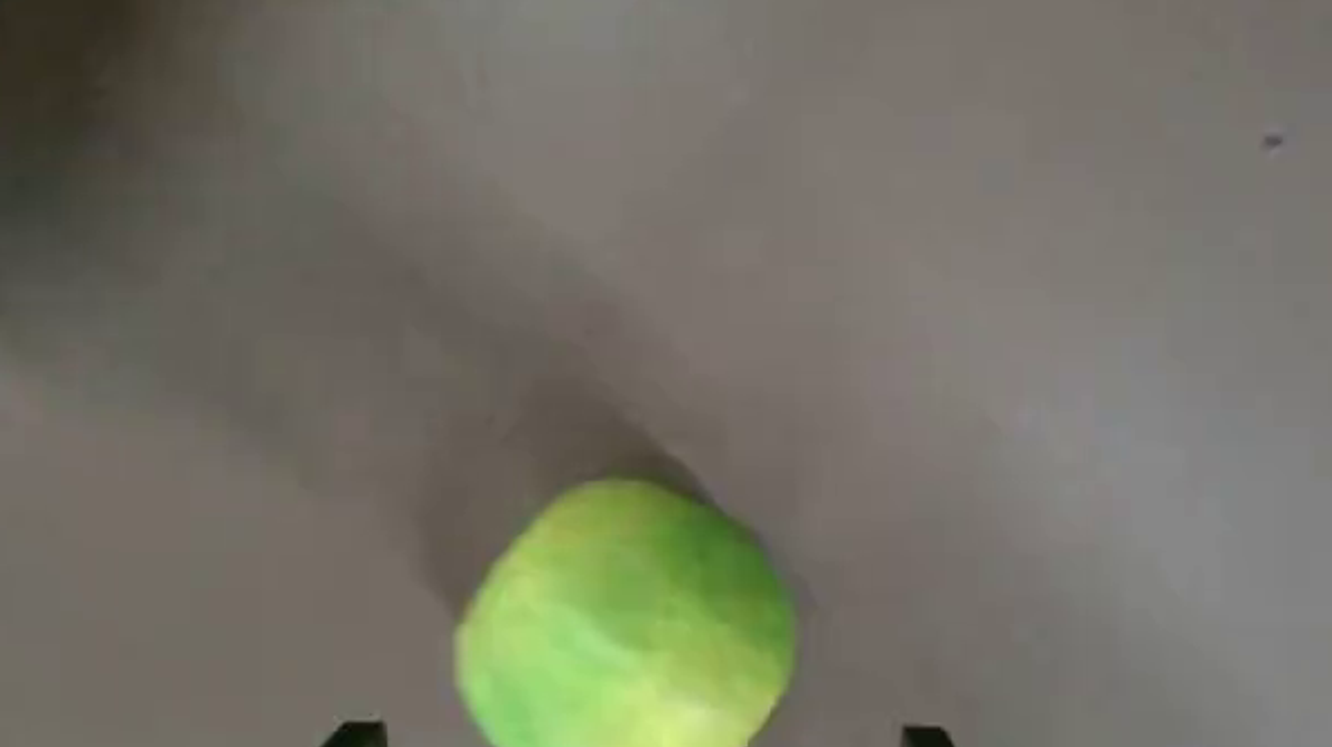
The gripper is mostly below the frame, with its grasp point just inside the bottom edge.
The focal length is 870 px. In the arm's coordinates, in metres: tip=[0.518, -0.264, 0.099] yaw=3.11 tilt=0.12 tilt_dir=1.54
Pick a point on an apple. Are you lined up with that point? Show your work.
Apple: at (625, 647)
Spot straight below the gripper: (660, 652)
Offset right in the image ≈ -0.007 m
Offset up in the image ≈ 0.001 m
Image right, in the arm's axes = (cos(yaw), sin(yaw)) = (cos(3.11), sin(3.11)) = (-1.000, 0.032)
Image up, in the arm's axes = (-sin(yaw), cos(yaw)) = (-0.032, -1.000)
Move = offset right × image right + offset up × image up = -0.007 × (-1.000, 0.032) + 0.001 × (-0.032, -1.000) = (0.007, -0.001) m
Target = tip + move = (0.518, -0.264) + (0.007, -0.001) = (0.525, -0.265) m
Length of the move = √(0.007² + (-0.001)²) = 0.007 m
Lined up (within 0.02 m)? 0.007 < 0.02, so yes
